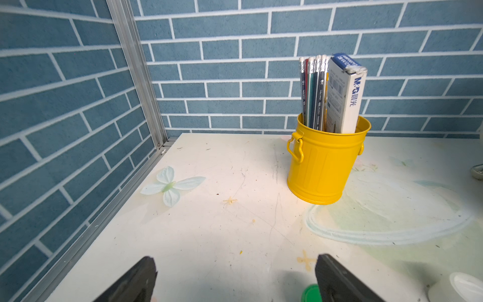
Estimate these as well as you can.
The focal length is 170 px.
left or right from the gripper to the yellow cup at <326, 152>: Right.
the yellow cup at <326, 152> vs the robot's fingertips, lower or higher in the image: Higher.
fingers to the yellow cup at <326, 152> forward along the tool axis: 13.8 centimeters.
